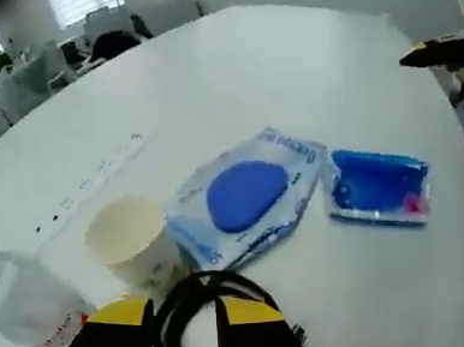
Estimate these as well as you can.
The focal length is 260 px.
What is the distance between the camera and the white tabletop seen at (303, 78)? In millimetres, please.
493 mm

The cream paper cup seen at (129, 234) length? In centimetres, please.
9.2 cm

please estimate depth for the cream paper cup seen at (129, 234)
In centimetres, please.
19.7 cm

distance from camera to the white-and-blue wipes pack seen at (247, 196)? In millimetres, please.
284 mm

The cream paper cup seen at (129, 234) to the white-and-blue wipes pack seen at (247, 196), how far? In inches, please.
5.6 in

